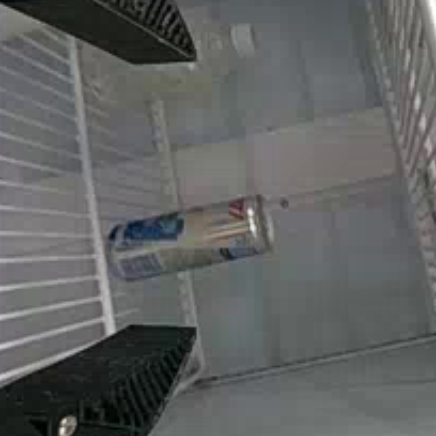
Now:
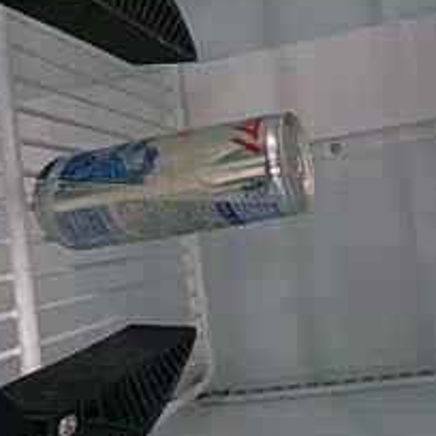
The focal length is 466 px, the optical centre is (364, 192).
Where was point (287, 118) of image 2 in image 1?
[258, 198]
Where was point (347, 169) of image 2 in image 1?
[293, 218]
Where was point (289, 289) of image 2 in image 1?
[256, 304]
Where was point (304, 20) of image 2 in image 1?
[260, 116]
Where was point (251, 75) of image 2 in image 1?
[223, 156]
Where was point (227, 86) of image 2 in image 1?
[207, 164]
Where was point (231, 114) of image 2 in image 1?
[210, 183]
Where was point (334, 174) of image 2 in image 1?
[285, 222]
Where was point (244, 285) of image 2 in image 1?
[223, 303]
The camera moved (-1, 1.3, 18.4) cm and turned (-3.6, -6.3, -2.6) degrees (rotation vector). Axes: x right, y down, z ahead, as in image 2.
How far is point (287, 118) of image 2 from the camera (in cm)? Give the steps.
Same point in image 1: (258, 198)
Lens distortion: small
Corrected for the turn = (258, 198) rotated by (3.6, 6.3, 2.6) degrees = (311, 165)
Shift in y = 165 - 118 = 47 px
Pixels from centre = 165 - 192 = -27 px
Depth = (focal length * move down - pixels from centre * move ahead) / shift = (466 * 1.3 - (-27) * 18.4) / 47 = (605.8 - (-496.8)) / 47 = 1102.6 / 47 = 23.5 cm
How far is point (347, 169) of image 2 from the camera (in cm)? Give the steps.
Same point in image 1: (293, 218)
Lens distortion: small
Corrected for the turn = (293, 218) rotated by (3.6, 6.3, 2.6) degrees = (344, 187)
Shift in y = 187 - 169 = 18 px
Pixels from centre = 187 - 192 = -5 px
Depth = (focal length * move down - pixels from centre * move ahead) / shift = (466 * 1.3 - (-5) * 18.4) / 18 = (605.8 - (-92)) / 18 = 697.8 / 18 = 38.8 cm
